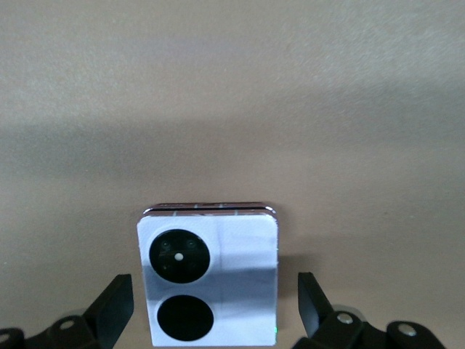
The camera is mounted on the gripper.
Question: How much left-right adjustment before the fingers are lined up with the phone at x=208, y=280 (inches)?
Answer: 0.1 inches to the left

